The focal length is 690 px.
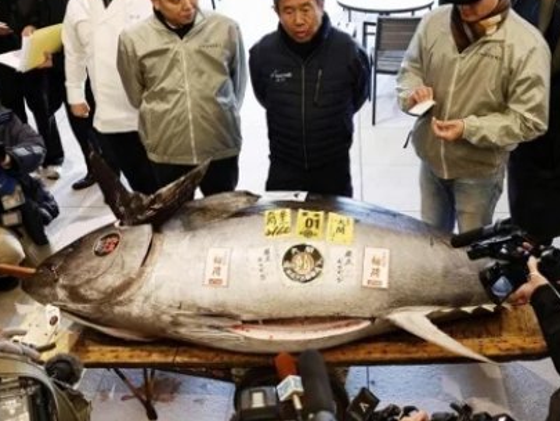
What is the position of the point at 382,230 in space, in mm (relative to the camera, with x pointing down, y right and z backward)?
(70, 358, -2415)

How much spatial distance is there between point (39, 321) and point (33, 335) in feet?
0.19

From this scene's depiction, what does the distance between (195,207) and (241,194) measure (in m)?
0.18

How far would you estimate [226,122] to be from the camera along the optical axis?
303 centimetres

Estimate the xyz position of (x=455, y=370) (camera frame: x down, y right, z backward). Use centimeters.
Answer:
(65, 72, -282)

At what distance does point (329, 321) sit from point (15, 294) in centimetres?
186

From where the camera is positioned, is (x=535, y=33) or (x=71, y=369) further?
(x=535, y=33)

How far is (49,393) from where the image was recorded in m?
1.61

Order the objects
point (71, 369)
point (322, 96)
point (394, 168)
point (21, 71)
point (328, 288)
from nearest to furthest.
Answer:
point (71, 369)
point (328, 288)
point (322, 96)
point (21, 71)
point (394, 168)

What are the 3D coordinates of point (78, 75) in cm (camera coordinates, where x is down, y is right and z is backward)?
(-67, -100, -349)

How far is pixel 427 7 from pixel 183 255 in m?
4.02

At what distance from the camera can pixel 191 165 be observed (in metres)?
3.06

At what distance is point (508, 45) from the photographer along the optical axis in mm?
2452

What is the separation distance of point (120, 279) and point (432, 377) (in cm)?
131

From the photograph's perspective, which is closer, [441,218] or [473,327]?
[473,327]

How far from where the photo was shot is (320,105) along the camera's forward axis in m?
2.78

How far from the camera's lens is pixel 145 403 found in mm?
2657

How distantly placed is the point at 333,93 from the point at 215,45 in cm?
55

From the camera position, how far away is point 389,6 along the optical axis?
539 centimetres

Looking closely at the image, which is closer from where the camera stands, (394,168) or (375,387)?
(375,387)

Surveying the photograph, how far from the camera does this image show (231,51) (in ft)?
9.78

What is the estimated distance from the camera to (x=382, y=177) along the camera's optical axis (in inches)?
170

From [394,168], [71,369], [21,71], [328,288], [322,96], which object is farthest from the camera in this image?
[394,168]
